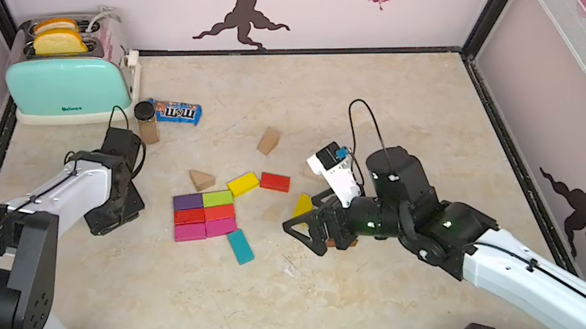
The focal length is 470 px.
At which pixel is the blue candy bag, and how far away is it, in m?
(170, 111), 1.100 m
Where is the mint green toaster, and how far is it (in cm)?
(68, 65), 97.0 cm
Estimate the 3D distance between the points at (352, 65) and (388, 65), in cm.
9.2
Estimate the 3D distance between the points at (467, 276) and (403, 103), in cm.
62.1
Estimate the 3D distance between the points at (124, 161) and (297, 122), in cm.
49.8
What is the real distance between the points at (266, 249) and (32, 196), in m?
0.502
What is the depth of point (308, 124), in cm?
109.2
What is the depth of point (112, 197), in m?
0.682
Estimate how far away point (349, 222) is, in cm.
69.1
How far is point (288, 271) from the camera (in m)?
0.877
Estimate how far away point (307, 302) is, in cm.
83.9
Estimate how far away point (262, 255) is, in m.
0.894
